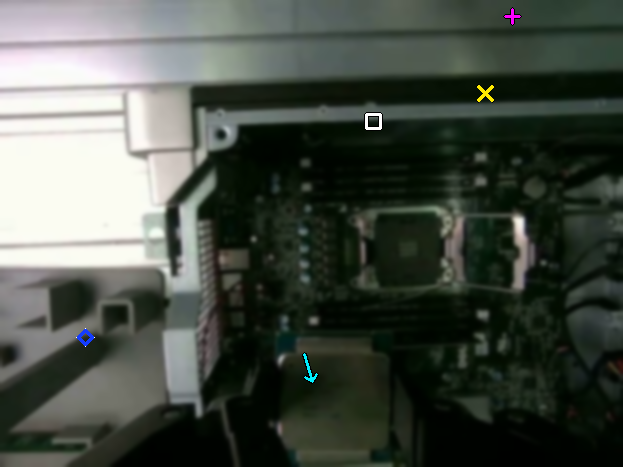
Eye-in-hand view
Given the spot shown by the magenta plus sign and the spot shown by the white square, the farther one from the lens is the spot shown by the magenta plus sign.
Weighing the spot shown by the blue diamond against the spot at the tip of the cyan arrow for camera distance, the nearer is the spot at the tip of the cyan arrow.
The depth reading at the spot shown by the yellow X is 18.6 cm.
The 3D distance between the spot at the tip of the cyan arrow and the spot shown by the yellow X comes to 15.6 cm.
